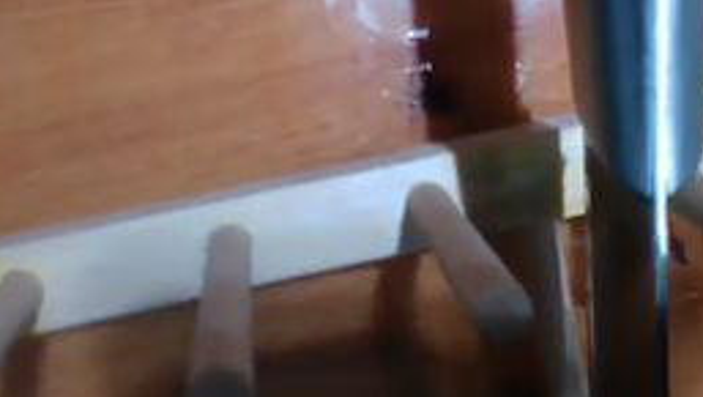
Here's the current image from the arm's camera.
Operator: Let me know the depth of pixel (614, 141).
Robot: 18 cm
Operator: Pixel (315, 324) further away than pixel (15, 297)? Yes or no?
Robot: yes
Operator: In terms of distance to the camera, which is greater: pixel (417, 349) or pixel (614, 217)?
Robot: pixel (417, 349)
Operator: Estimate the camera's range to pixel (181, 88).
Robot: 28 cm
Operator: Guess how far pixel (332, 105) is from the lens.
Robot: 28 cm
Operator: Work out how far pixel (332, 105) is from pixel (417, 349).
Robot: 6 cm
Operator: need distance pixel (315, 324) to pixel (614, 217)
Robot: 11 cm
